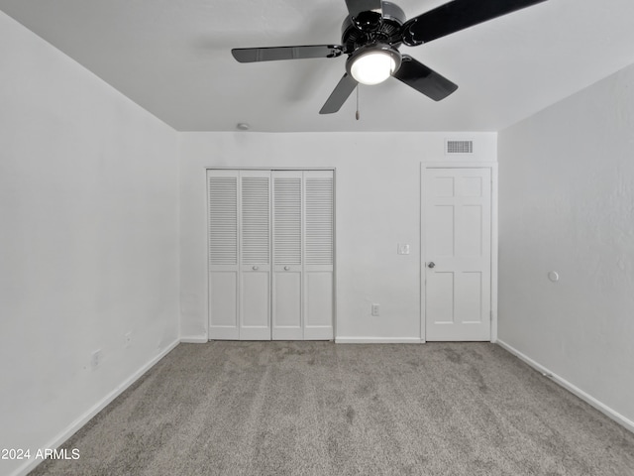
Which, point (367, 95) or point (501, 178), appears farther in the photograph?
point (501, 178)

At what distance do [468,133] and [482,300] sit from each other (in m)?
1.86

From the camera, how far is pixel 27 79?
1373 mm

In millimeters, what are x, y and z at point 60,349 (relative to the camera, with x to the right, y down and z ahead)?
(-1542, 671, 1534)

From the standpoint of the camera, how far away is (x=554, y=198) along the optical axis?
2178mm

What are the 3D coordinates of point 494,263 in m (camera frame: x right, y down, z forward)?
(1.97, 0.28, 2.83)

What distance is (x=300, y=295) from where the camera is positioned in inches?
115

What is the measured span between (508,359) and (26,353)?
3638 mm

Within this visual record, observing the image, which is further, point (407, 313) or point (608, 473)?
point (407, 313)

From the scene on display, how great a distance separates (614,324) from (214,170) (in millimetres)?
3656

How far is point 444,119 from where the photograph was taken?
2490 mm

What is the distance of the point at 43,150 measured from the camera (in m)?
1.44

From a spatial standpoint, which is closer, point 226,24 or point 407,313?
point 226,24

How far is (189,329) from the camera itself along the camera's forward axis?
285 centimetres

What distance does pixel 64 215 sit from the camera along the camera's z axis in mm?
1562

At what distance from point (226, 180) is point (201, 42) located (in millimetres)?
1544

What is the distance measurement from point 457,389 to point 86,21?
11.0ft

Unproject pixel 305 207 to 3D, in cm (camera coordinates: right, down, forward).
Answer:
(-13, -34, 289)

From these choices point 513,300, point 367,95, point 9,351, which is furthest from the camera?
point 513,300

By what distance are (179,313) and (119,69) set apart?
2.28 meters

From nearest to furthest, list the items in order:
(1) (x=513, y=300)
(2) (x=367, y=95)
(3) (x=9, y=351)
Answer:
1. (3) (x=9, y=351)
2. (2) (x=367, y=95)
3. (1) (x=513, y=300)

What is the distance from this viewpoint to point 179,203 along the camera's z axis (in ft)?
9.26

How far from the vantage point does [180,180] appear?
282 centimetres
